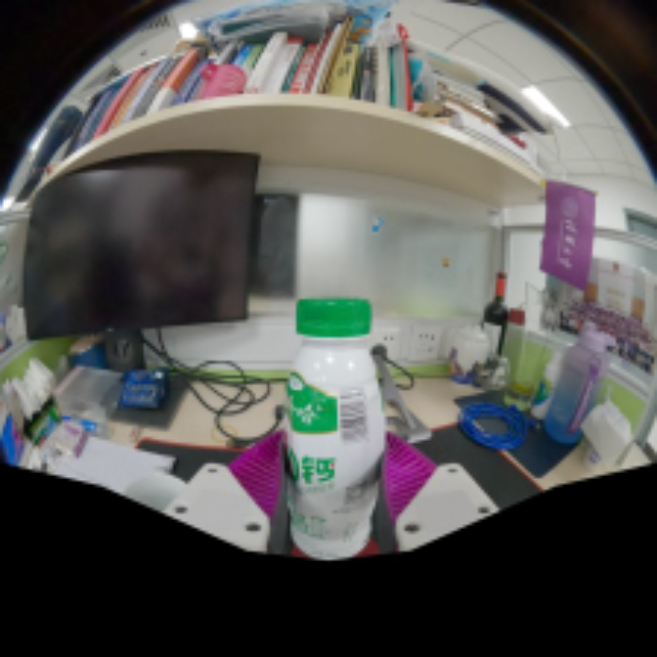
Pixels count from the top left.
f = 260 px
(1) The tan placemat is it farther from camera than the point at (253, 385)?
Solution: This photo doesn't show any tan placemat.
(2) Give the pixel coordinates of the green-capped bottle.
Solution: (332, 429)
